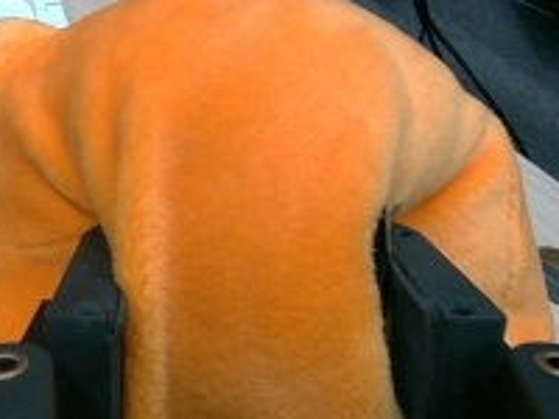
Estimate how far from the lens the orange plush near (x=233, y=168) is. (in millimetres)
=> 81 mm
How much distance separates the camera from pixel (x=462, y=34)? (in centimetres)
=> 180.2 cm
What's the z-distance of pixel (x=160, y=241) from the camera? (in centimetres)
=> 7.8 cm
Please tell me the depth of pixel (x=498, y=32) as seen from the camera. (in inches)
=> 73.0 in
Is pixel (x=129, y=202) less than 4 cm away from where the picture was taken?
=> nope
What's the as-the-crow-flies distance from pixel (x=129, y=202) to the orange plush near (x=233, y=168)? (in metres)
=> 0.015 m
